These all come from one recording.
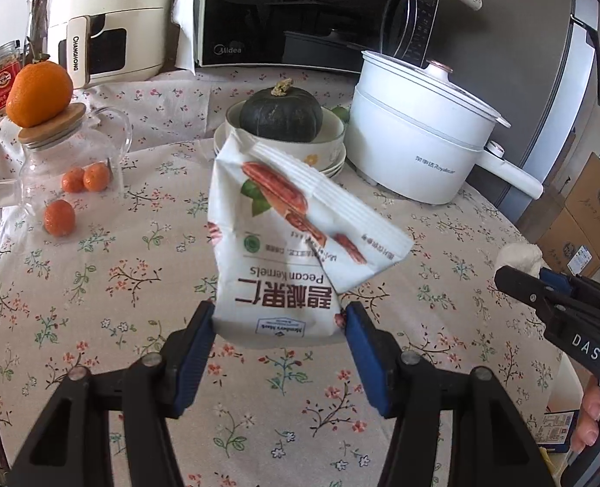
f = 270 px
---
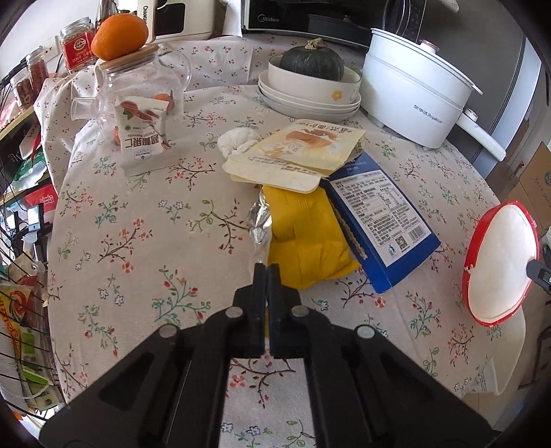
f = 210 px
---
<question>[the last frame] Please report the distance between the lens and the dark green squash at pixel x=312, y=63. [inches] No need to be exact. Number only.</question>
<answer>9</answer>
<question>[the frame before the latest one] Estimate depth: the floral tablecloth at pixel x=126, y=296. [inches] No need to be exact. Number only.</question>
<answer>8</answer>
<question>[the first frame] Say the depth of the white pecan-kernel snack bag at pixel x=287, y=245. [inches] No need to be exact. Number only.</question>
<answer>4</answer>
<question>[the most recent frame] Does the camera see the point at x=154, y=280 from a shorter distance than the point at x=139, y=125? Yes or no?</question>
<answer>Yes</answer>
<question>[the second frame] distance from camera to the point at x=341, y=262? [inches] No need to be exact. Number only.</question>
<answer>6</answer>
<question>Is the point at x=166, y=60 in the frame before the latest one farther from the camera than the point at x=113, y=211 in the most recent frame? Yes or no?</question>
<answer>Yes</answer>
